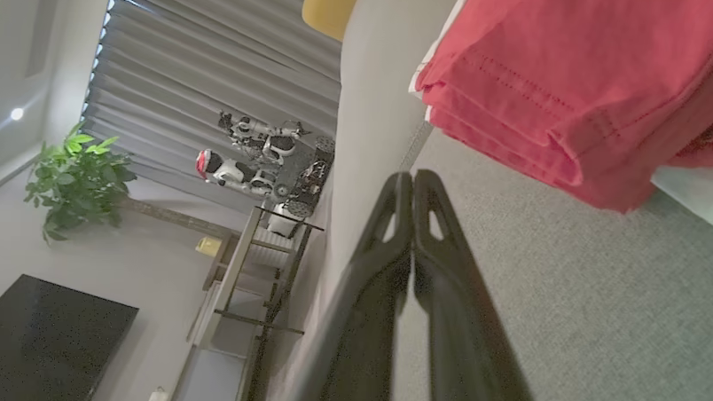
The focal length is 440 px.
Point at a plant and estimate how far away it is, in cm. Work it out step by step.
Position in the image: (78, 174)
Edge pixels: (60, 144), (98, 223)
Span in the image = √((98 - 60)² + (223 - 144)²) = 88 px
Actual span ≈ 64.2 cm
Depth = focal length · actual span / span in the image = 440 · 64.2 / 88 = 321.0 cm
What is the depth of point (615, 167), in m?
0.138
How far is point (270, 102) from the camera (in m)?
3.885
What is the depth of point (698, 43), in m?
0.129
